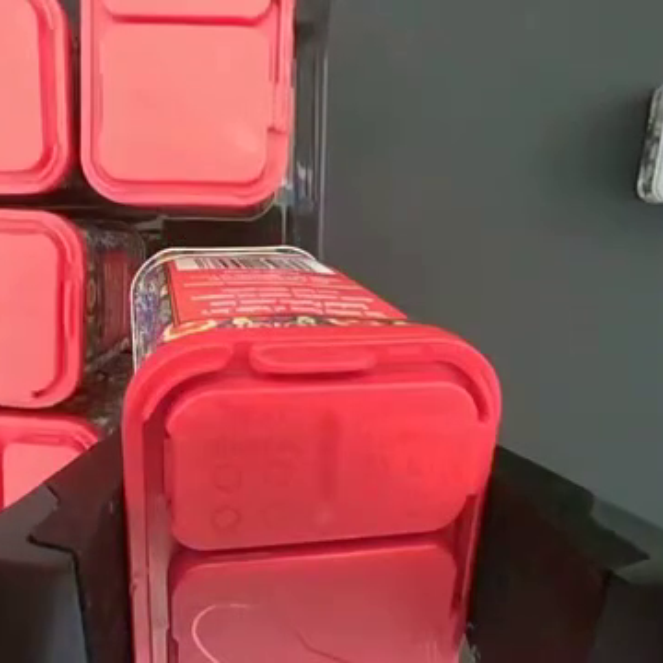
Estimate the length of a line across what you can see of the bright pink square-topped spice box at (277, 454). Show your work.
Real span ~ 4.6 cm
Edge pixels: (124, 454), (494, 454)
Span in pixels = 494 - 124 = 370 px
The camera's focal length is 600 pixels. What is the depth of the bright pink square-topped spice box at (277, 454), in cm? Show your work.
Distance from the camera = focal length * real span / span in pixels = 600 * 4.6 / 370 = 7.5 cm
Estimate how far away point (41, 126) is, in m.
0.139
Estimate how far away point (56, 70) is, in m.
0.138
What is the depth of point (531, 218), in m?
0.219
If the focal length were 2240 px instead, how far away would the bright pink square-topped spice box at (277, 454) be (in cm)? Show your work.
Distance from the camera = focal length * real span / span in pixels = 2240 * 4.6 / 370 = 27.8 cm
